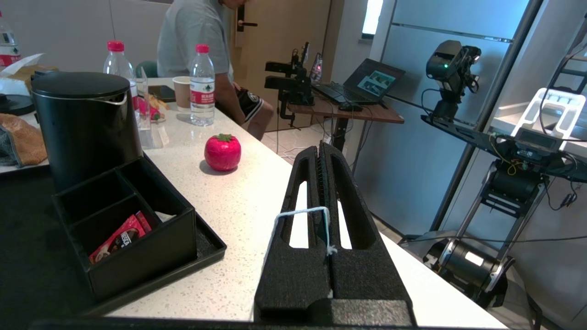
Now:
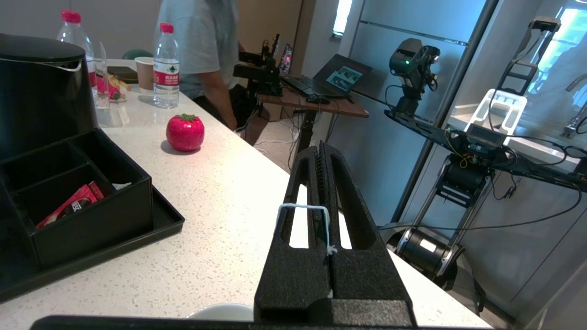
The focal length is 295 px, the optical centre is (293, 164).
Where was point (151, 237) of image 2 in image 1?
[195, 265]
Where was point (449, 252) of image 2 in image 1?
[499, 266]
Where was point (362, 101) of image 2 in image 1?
[396, 106]
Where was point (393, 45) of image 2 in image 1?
[429, 47]
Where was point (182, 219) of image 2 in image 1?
[224, 246]
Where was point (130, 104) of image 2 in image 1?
[169, 123]
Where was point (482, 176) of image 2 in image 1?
[534, 184]
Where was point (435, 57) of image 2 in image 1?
[476, 58]
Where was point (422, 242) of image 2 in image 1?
[467, 254]
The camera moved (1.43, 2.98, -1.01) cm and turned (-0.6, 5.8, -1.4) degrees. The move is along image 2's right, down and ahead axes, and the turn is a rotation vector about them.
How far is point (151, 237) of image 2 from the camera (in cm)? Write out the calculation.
In image 1: (195, 265)
Lens distortion: small
With the camera's turn undone = (195, 265) rotated by (0.6, -5.8, 1.4) degrees = (158, 263)
Shift in y = 263 − 237 = 26 px
Pixels from centre = 263 − 164 = 99 px
Depth = (focal length × move down − pixels from centre × move ahead) ÷ shift = (295 × 2.98 − 99 × (-1.01)) ÷ 26 = (879.1 − (-99.99)) ÷ 26 = 979.09 ÷ 26 = 37.7 cm
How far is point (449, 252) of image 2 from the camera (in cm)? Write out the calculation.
In image 1: (499, 266)
Lens distortion: small
With the camera's turn undone = (499, 266) rotated by (0.6, -5.8, 1.4) degrees = (454, 261)
Shift in y = 261 − 252 = 9 px, too small to triangulate
Depth by eye ≈ 99.7 cm
